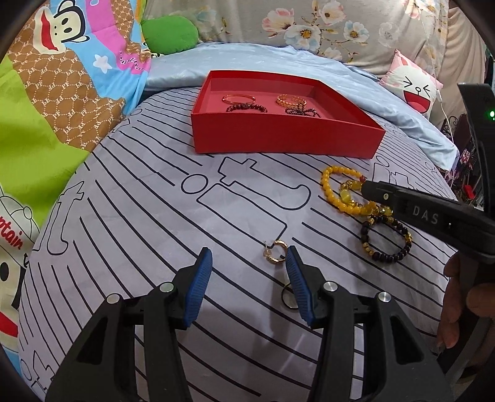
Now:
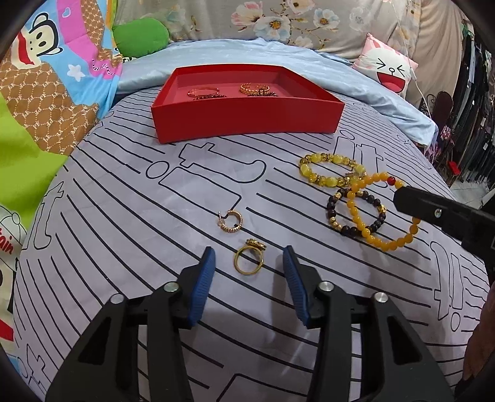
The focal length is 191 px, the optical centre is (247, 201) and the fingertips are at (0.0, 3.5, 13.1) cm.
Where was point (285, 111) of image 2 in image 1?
[328, 133]
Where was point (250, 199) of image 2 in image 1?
[296, 229]
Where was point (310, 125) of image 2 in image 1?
[350, 150]
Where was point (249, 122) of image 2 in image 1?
[292, 142]
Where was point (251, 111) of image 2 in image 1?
[297, 131]
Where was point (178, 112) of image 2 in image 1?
[219, 122]
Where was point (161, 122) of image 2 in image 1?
[200, 131]
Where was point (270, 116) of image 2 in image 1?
[315, 137]
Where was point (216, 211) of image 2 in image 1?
[262, 239]
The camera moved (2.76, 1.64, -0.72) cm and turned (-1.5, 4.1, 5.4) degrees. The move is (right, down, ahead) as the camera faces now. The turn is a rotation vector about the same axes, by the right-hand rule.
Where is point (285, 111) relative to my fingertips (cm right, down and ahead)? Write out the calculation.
Match in image 1: (328, 133)
Lens distortion: too large to triangulate
Estimated depth ≈ 20.4 cm
Right of the camera ≈ 4.4 cm
Down from the camera ≈ -10.6 cm
Offset = (right, down, depth) - fingertips = (4.4, -10.6, 20.4) - (0.0, 3.5, 13.1) = (4.4, -14.1, 7.3) cm
Would the fingertips close on that exact spot? no
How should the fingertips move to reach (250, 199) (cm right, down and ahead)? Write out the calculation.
Match in image 1: (296, 229)
Lens distortion: small
Corrected for the turn = (296, 229) rotated by (1.5, -4.1, -5.4) degrees = (284, 220)
Shift in x = 284 - 250 = 34 px
Pixels from centre = 284 - 247 = 37 px
Depth = (focal length · move right - pixels from centre · move ahead) / shift = (191 · 2.76 - 37 · (-0.72)) / 34 = (527.16 - (-26.64)) / 34 = 553.8 / 34 = 16.3 cm
Right of the camera = (x - centre x) · depth / focal length = (250 - 247) · 16.3 / 191 = 0.3 cm
Down from the camera = (y - centre y) · depth / focal length = (199 - 201) · 16.3 / 191 = -0.2 cm
Offset = (right, down, depth) - fingertips = (0.3, -0.2, 16.3) - (0.0, 3.5, 13.1) = (0.3, -3.7, 3.2) cm
Would the fingertips close on that exact spot? no
